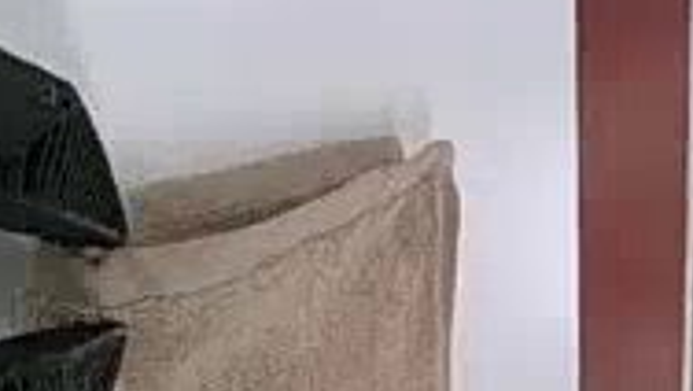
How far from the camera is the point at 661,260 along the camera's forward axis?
266.9 centimetres

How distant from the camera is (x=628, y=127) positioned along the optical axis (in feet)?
7.805

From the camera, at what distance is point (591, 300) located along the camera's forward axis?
7.477 ft

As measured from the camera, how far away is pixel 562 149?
0.416 meters

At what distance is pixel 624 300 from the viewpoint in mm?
2465

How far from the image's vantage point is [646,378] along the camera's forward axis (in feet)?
8.778

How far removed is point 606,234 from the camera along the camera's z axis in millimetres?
2328

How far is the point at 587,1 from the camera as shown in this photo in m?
2.105
